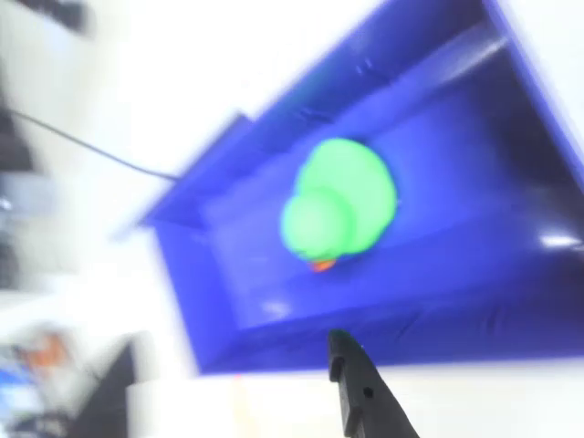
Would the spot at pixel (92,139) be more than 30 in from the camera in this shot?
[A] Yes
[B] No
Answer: B
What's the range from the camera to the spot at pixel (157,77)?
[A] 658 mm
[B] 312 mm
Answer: B
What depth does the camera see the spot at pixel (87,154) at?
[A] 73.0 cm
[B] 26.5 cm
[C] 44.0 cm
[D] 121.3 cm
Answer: C
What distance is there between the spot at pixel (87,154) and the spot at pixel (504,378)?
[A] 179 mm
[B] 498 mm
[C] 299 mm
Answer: B
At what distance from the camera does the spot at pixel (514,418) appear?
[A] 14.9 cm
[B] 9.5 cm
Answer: A
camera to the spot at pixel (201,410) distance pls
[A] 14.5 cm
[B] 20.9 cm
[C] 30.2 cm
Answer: C
